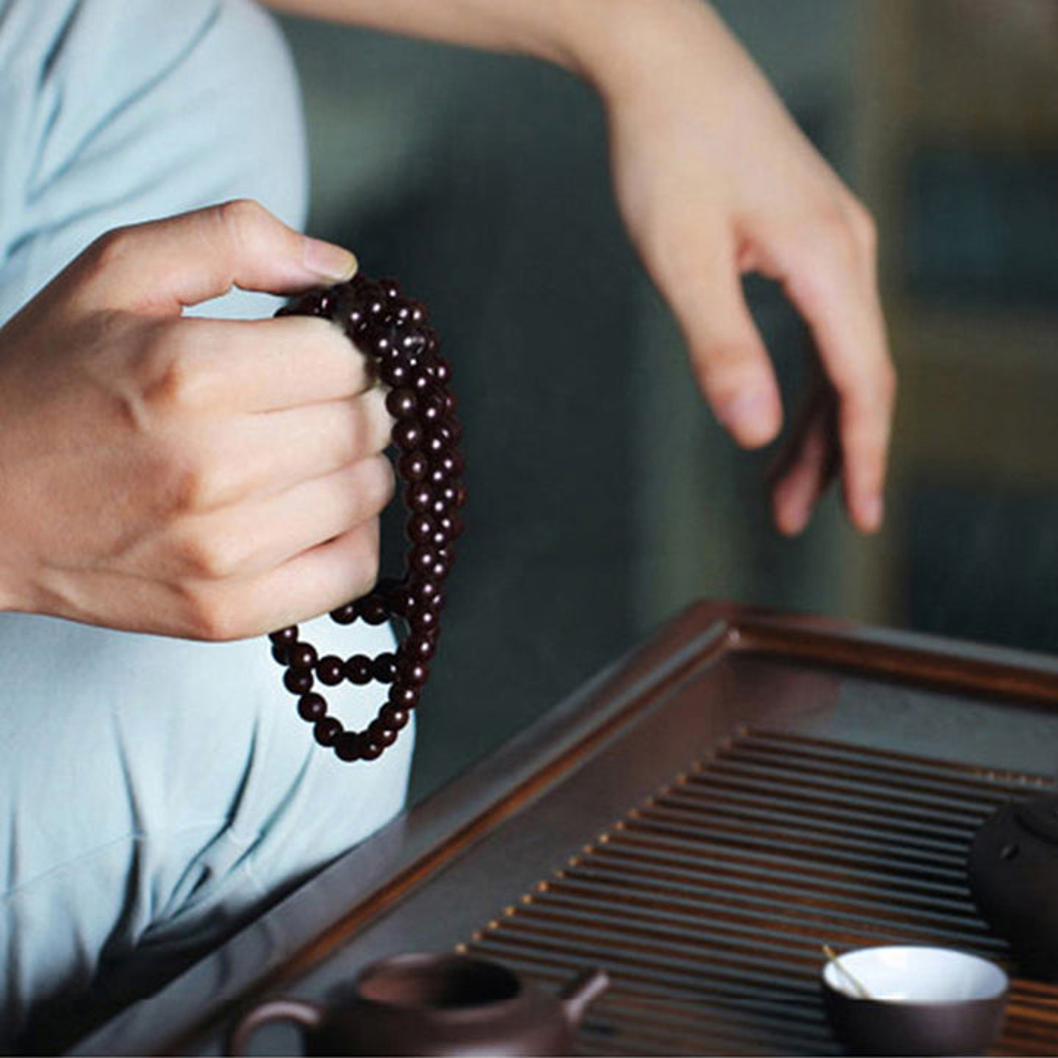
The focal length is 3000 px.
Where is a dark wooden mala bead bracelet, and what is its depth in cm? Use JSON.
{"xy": [423, 526], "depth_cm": 102.6}
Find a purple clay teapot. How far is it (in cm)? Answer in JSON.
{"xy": [435, 1013], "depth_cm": 88.0}
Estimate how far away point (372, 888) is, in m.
1.043
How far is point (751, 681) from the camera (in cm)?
128.3
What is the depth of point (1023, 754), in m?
1.211
